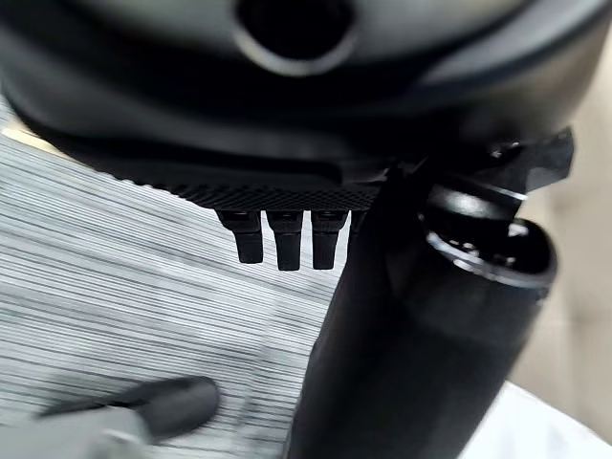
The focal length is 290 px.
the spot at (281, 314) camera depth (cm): 58
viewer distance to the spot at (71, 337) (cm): 43
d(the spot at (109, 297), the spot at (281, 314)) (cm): 29
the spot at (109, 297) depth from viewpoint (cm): 47
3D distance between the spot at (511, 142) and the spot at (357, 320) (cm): 5
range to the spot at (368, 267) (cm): 7
